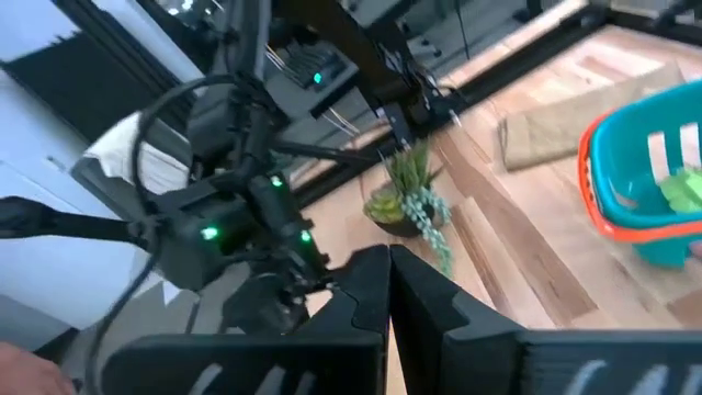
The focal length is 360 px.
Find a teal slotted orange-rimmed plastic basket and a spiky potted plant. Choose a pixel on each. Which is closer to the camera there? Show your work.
Teal slotted orange-rimmed plastic basket: pixel (634, 218), depth ≈ 28.6 cm
Spiky potted plant: pixel (403, 204), depth ≈ 50.7 cm
Depths: 28.6 < 50.7
Closer: teal slotted orange-rimmed plastic basket
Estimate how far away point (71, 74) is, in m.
2.730
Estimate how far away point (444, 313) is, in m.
0.065
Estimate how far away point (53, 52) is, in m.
2.697
